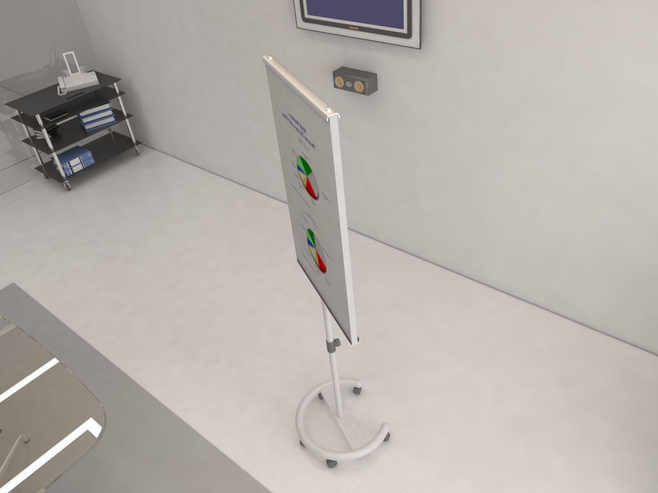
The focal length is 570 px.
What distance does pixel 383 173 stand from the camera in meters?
4.25

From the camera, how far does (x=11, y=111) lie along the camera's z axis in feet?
18.7

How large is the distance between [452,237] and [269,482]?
2.09 meters

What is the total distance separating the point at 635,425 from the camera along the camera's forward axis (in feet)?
10.3

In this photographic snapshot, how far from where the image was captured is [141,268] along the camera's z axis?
185 inches

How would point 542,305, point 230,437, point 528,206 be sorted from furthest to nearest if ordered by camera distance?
point 542,305 → point 528,206 → point 230,437

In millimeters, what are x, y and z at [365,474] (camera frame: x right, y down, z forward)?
(199, 1229, 3074)

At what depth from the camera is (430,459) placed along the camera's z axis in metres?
3.11

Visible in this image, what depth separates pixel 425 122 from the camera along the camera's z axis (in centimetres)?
374

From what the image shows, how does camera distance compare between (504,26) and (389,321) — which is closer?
(504,26)

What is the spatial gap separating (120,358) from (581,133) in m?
3.23

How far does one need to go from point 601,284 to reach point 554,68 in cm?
137

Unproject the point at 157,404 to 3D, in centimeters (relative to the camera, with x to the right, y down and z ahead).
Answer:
(-108, 99, 357)

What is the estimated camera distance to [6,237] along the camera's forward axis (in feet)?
17.2

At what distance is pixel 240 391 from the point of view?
11.8ft

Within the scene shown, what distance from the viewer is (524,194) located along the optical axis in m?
3.54

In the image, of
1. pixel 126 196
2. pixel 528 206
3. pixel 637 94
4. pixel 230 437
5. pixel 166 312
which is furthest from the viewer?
pixel 126 196

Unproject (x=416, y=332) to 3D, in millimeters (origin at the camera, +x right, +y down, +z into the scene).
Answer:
(593, 580, 3851)

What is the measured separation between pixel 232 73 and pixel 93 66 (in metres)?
2.29

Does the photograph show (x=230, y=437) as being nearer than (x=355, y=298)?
Yes

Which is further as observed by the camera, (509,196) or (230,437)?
(509,196)

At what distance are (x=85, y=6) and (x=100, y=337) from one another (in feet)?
11.8

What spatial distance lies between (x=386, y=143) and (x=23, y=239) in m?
3.46
